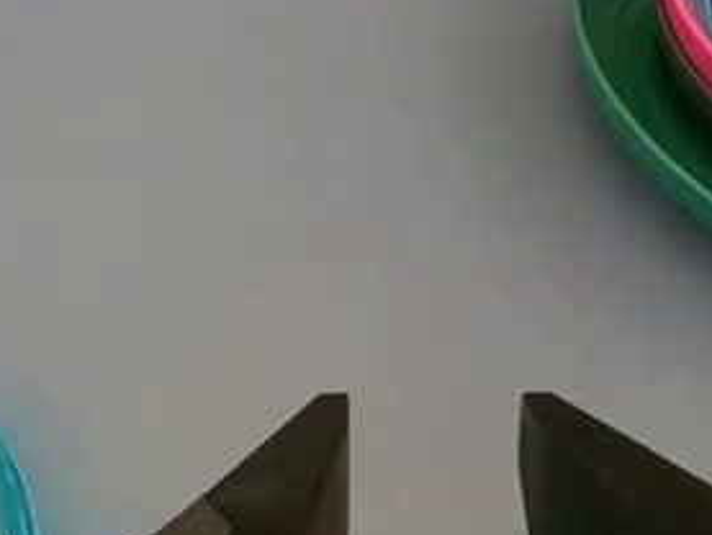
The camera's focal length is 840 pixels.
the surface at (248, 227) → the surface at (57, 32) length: 0.123 m
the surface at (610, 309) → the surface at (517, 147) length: 0.074 m
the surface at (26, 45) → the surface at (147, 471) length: 0.184 m
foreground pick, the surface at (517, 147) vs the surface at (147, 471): the surface at (147, 471)
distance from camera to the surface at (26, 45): 0.324 m
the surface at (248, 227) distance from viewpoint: 0.283 m
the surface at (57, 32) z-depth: 0.330 m
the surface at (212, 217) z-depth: 0.284 m
